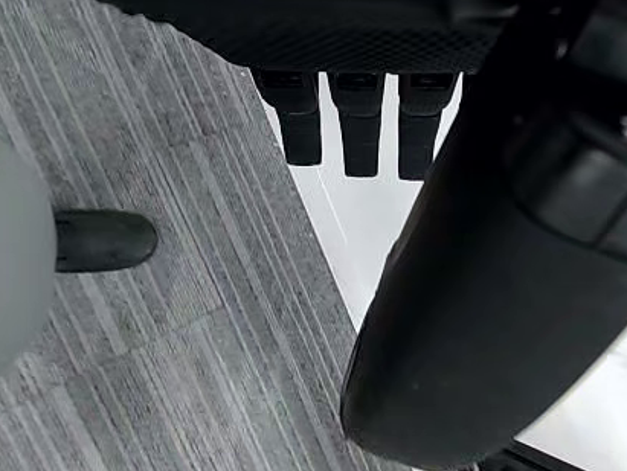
- depth at the spot at pixel column 206, row 392: 597 millimetres
- farther of the spot at pixel column 203, row 32 and the spot at pixel column 310, row 439: the spot at pixel column 310, row 439
- estimated depth of the spot at pixel column 281, row 401: 625 millimetres
- distance the spot at pixel column 107, row 421 to the spot at pixel column 281, row 401: 198 millimetres
- the spot at pixel column 107, row 421 observed depth: 565 millimetres
- est. distance the spot at pixel column 206, row 392 to the spot at pixel column 203, row 32: 583 millimetres
